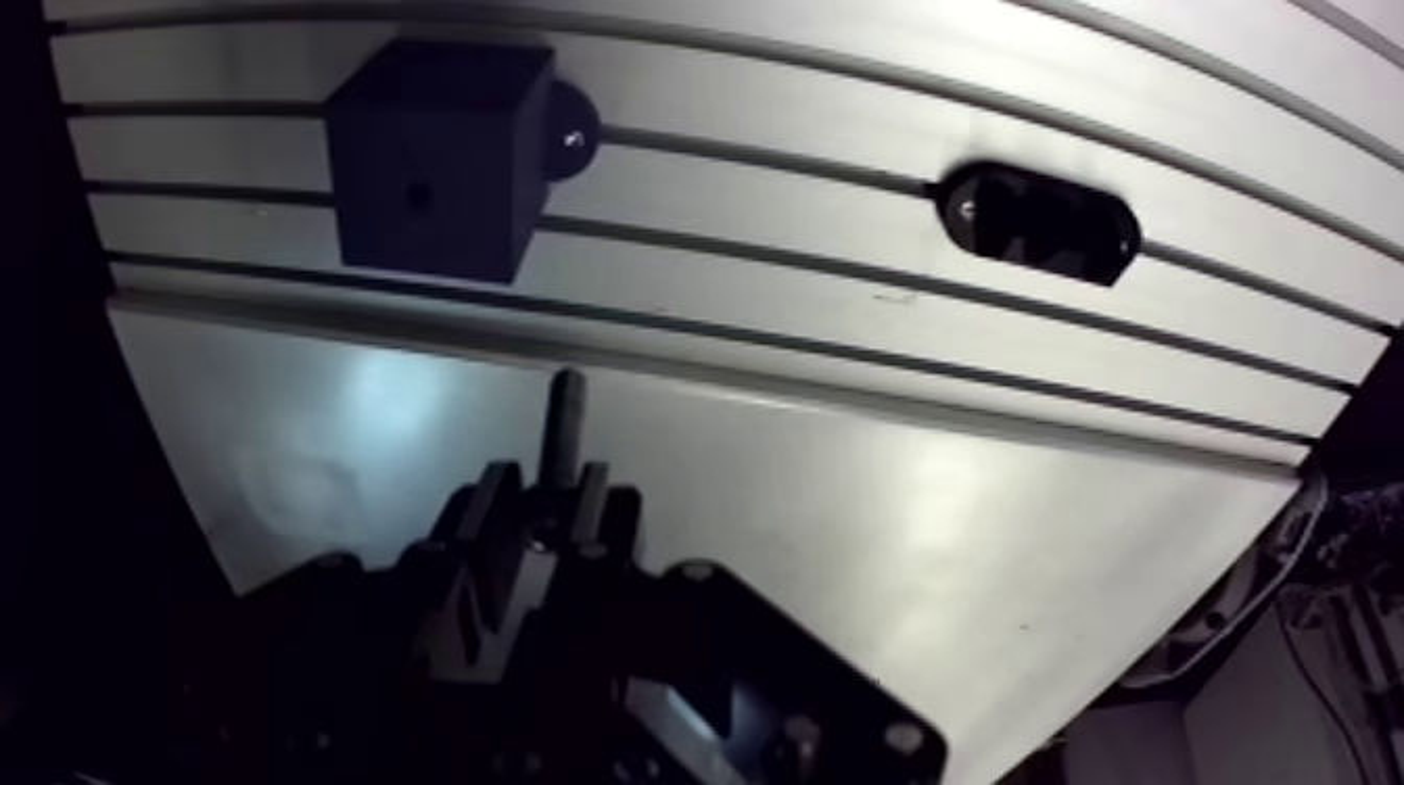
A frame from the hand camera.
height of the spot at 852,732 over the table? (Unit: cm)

28.1 cm.

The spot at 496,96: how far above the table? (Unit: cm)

5.6 cm.

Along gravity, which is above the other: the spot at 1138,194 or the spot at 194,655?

The spot at 194,655.

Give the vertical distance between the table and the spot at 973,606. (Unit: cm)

0.0 cm.

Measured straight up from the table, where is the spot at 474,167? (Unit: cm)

7.0 cm.

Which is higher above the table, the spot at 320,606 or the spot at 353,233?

The spot at 320,606.

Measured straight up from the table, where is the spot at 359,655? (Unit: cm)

27.7 cm.

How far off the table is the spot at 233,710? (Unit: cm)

28.6 cm.

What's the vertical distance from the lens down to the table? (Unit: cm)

32.7 cm.

